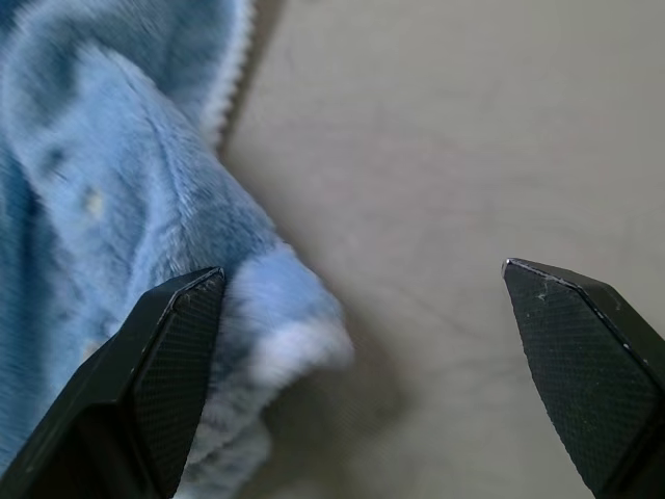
If I'm looking through this camera, how far away is the spot at pixel <147, 335>? Tell me briefly.
Answer: 6.6cm from the camera.
Tell me how much more distant the spot at pixel <341, 111> is than the spot at pixel <440, 297>. Tell me briefly.
Answer: Around 2.8cm deeper.
I want to know how far the spot at pixel <92, 86> is from the camera. Answer in a sentence.
Answer: It's 10.2cm away.
How far is the spot at pixel <425, 271> from where the picture was taken? Tell me briefly.
Answer: Roughly 11.6cm.
dist the spot at pixel <341, 111> to the spot at pixel <44, 367>? Answer in a sentence.
Answer: They're about 11.5cm apart.
For this image, determine the depth of the spot at pixel <418, 257>. Tell me briefly.
Answer: 11.8cm or so.
